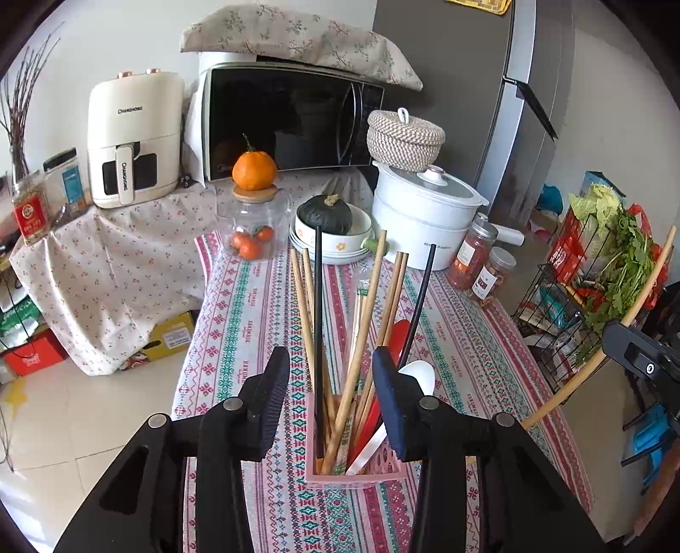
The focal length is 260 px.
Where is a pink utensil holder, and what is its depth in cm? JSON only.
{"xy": [386, 467], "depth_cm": 18.4}
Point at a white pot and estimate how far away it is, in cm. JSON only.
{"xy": [412, 237], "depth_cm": 48.4}
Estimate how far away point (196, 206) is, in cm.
52.5
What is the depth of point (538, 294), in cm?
54.1
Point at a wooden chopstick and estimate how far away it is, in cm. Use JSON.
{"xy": [355, 365], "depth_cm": 19.1}
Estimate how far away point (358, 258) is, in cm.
51.3
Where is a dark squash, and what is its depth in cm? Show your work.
Location: (327, 212)
Opposite edges: (297, 214), (351, 214)
Span in the image = 351 - 297 = 54 px
Physical span ≈ 10.3 cm
Distance = focal length · physical span / span in the image = 260 · 10.3 / 54 = 49.6 cm
